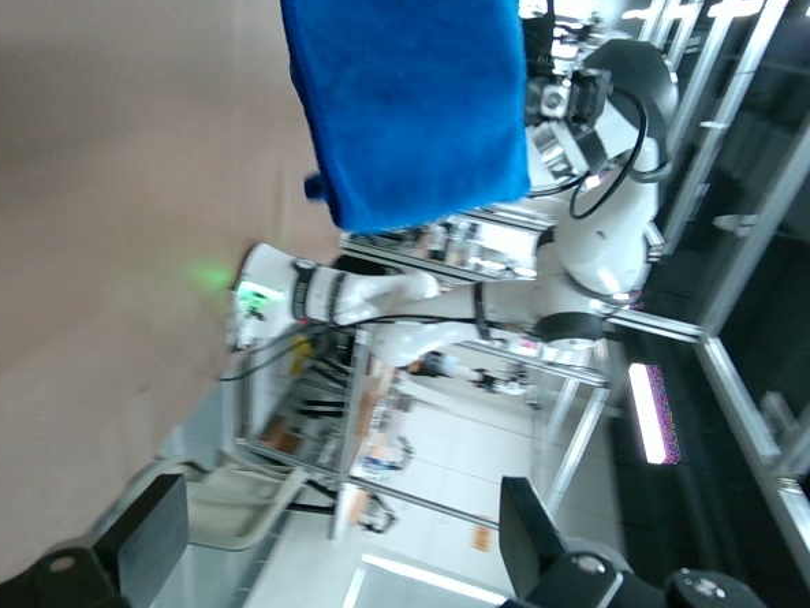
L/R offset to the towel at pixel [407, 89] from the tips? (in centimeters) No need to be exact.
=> right by 2
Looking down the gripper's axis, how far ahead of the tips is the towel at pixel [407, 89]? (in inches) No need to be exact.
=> 3
